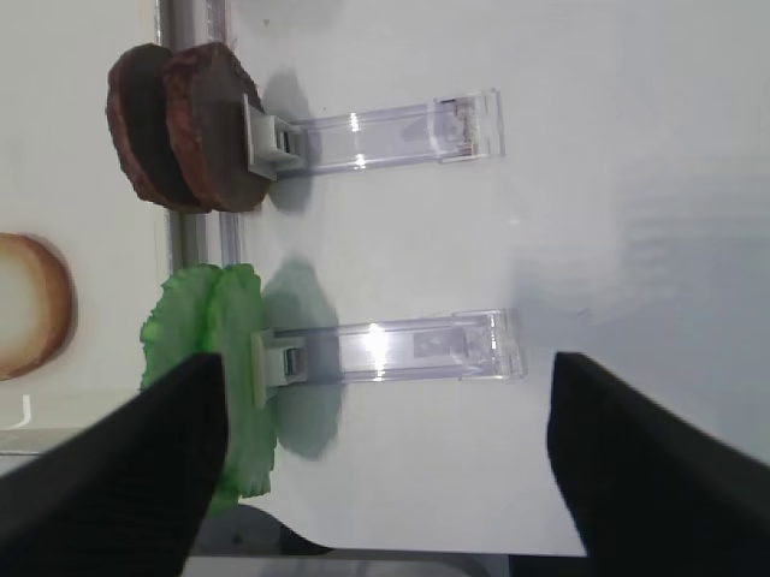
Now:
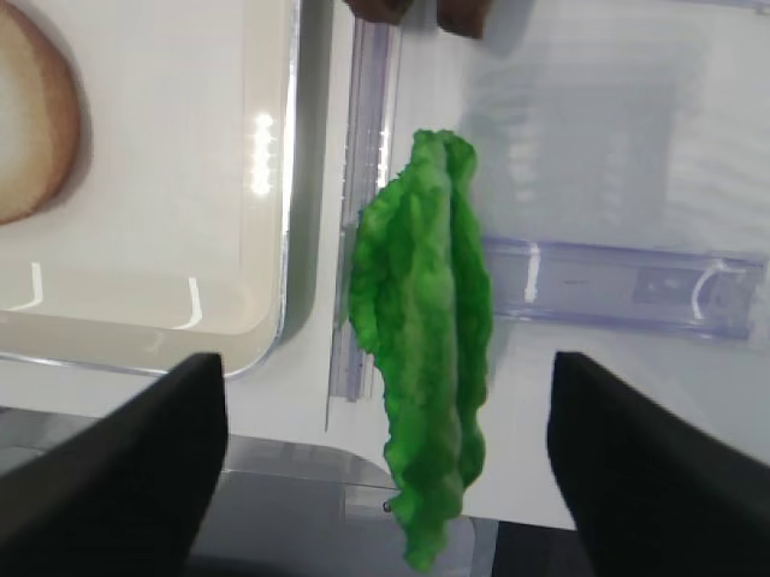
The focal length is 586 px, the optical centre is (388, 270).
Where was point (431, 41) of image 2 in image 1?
[259, 216]
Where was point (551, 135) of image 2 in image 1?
[338, 258]
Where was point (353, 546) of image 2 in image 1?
out of view
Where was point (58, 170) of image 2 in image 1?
[54, 329]
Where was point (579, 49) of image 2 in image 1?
[342, 206]
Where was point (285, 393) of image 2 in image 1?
hidden
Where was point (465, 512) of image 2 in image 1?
[338, 545]
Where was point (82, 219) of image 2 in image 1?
[73, 360]
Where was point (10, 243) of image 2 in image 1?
[34, 382]
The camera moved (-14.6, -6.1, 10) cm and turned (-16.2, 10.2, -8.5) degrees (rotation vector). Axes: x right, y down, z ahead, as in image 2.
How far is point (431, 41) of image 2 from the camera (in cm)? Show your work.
Same point in image 1: (259, 216)
Lens distortion: small
Corrected for the turn = (259, 216) rotated by (16.2, -10.2, 8.5) degrees = (153, 1)
Parallax in x = 153 - 431 = -278 px
Pixels from centre = 153 - 388 = -235 px
Depth = (focal length * move right - pixels from centre * move ahead) / parallax = (586 * (-14.6) - (-235) * 10) / (-278) = (-8555.6 - (-2350)) / (-278) = -6205.6 / (-278) = 22.3 cm
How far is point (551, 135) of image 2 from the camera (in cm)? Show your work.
Same point in image 1: (338, 258)
Lens distortion: small
Corrected for the turn = (338, 258) rotated by (16.2, -10.2, 8.5) degrees = (240, 67)
Parallax in x = 240 - 551 = -311 px
Pixels from centre = 240 - 388 = -148 px
Depth = (focal length * move right - pixels from centre * move ahead) / parallax = (586 * (-14.6) - (-148) * 10) / (-311) = (-8555.6 - (-1480)) / (-311) = -7075.6 / (-311) = 22.8 cm
